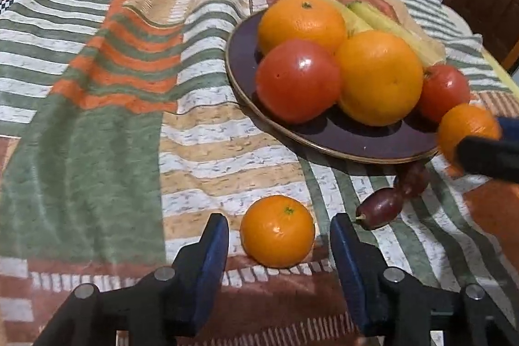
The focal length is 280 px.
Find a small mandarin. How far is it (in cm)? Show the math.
Pixel: (277, 230)
Opposite edges: (239, 232), (315, 232)
Span in pixels = 315 - 239 = 76 px
True span: about 3.4 cm
Distance from the camera = focal length * true span / span in pixels = 280 * 3.4 / 76 = 12.5 cm
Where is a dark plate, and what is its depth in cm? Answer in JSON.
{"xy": [339, 139], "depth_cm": 17.5}
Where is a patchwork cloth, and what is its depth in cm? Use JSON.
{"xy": [96, 110], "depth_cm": 15.3}
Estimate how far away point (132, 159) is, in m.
0.144
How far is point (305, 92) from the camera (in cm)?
14.5
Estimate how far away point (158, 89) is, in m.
0.187
